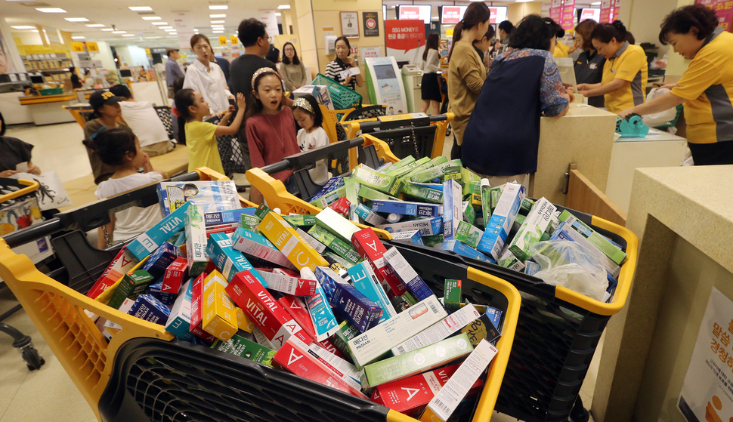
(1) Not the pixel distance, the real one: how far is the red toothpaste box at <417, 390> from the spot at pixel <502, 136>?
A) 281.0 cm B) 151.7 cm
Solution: B) 151.7 cm
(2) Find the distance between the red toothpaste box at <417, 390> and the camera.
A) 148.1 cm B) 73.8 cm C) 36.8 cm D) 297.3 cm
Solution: B) 73.8 cm
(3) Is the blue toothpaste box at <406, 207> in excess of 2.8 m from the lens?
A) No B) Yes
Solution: A) No
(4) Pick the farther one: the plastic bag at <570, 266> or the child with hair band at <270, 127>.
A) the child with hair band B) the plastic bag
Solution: A) the child with hair band
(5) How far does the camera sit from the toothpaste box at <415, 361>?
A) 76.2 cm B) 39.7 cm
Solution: A) 76.2 cm
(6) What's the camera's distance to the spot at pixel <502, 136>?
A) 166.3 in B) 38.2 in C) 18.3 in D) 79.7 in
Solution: D) 79.7 in
